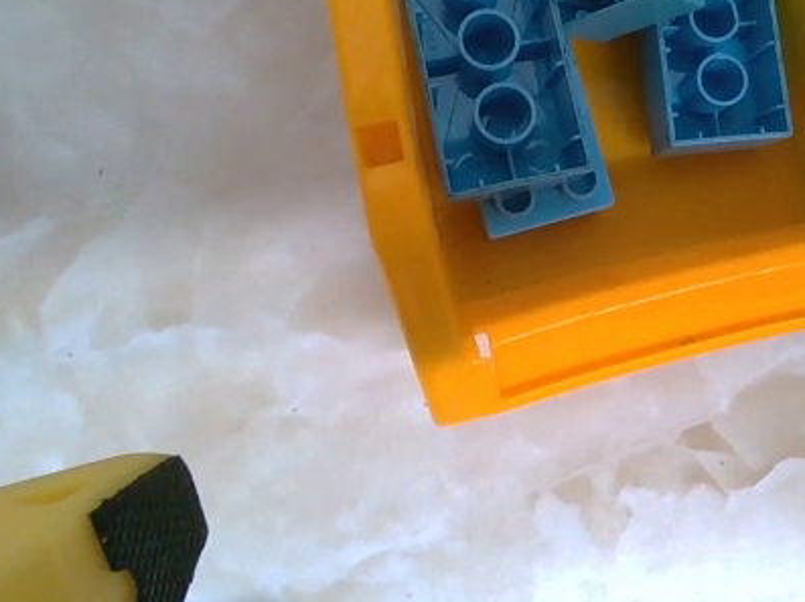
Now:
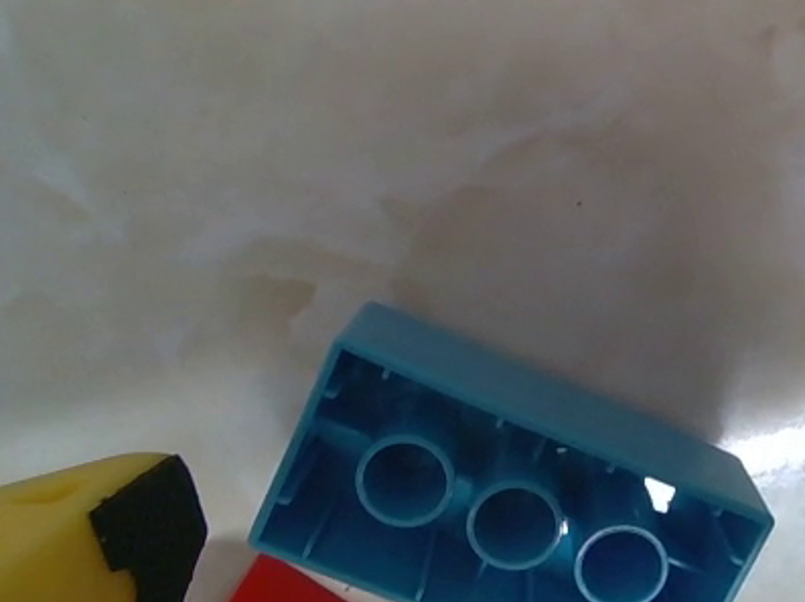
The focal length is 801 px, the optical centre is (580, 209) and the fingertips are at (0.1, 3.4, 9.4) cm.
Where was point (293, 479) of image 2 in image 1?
out of view
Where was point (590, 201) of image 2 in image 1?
[415, 594]
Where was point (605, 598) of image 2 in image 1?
out of view
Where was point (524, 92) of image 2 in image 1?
[383, 522]
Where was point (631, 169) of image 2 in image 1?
[444, 574]
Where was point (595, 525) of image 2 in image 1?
out of view
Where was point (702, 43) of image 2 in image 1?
[494, 499]
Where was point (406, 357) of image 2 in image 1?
out of view
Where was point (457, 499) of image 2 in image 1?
out of view
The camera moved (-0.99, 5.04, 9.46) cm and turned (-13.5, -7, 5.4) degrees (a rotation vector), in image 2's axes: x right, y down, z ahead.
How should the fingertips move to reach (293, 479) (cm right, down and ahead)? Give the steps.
Same point in image 1: out of view, so can't triangulate
Depth: about 10.7 cm
Right of the camera = (x - centre x) * depth / focal length = (293 - 580) * 10.7 / 801 = -3.8 cm
Down from the camera = (y - centre y) * depth / focal length = (479 - 209) * 10.7 / 801 = 3.6 cm
Offset = (right, down, depth) - fingertips = (-3.8, 3.6, 10.7) - (0.1, 3.4, 9.4) = (-3.9, 0.2, 1.3) cm
Would the fingertips close on that exact spot? maybe
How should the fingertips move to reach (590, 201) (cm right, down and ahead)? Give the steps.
Same point in image 1: (415, 594)
Lens distortion: small
Corrected for the turn = (415, 594) rotated by (13.5, 7, -5.4) degrees = (549, 386)
Shift in y = 386 - 201 = 185 px
Pixels from centre = 386 - 209 = 177 px
Depth = (focal length * move down - pixels from centre * move ahead) / shift = (801 * 5.04 - 177 * 9.46) / 185 = (4037.04 - 1674.42) / 185 = 2362.62 / 185 = 12.8 cm
Right of the camera = (x - centre x) * depth / focal length = (590 - 580) * 12.8 / 801 = 0.2 cm
Down from the camera = (y - centre y) * depth / focal length = (201 - 209) * 12.8 / 801 = -0.1 cm
Offset = (right, down, depth) - fingertips = (0.2, -0.1, 12.8) - (0.1, 3.4, 9.4) = (0.1, -3.5, 3.4) cm
Would the fingertips close on that exact spot? no
